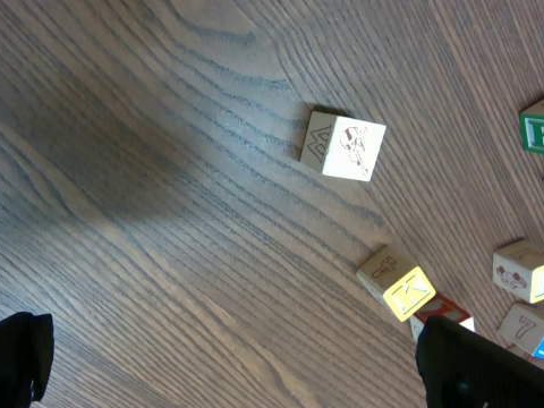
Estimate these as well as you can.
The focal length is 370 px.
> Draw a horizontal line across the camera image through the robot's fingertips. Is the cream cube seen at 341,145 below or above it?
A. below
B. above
B. above
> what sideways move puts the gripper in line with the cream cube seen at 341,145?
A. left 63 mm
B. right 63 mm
B. right 63 mm
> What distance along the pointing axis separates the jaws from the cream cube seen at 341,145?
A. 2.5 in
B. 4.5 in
B. 4.5 in
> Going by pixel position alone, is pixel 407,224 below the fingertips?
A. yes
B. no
B. no
